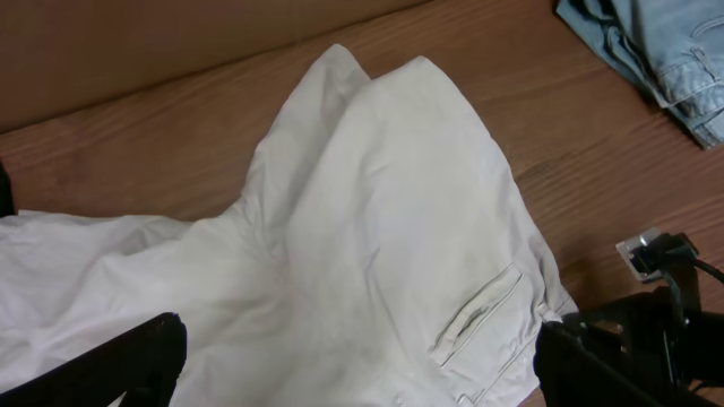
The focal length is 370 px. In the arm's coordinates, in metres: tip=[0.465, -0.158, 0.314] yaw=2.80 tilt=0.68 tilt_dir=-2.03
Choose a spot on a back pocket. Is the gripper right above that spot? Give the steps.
Back pocket: pixel (493, 326)
Where the gripper would land: (334, 297)
Offset right in the image ≈ 0.182 m
Offset up in the image ≈ -0.031 m
Image right, in the arm's axes = (cos(yaw), sin(yaw)) = (cos(2.80), sin(2.80)) = (-0.942, 0.335)
Image up, in the arm's axes = (-sin(yaw), cos(yaw)) = (-0.335, -0.942)
Move = offset right · image right + offset up · image up = 0.182 · (-0.942, 0.335) + (-0.031) · (-0.335, -0.942) = (-0.161, 0.090) m
Goal = tip + move = (0.465, -0.158) + (-0.161, 0.090) = (0.304, -0.068) m
Length of the move = √((-0.161)² + 0.090²) = 0.184 m
Lined up (within 0.02 m)? 0.184 ≥ 0.02, so no
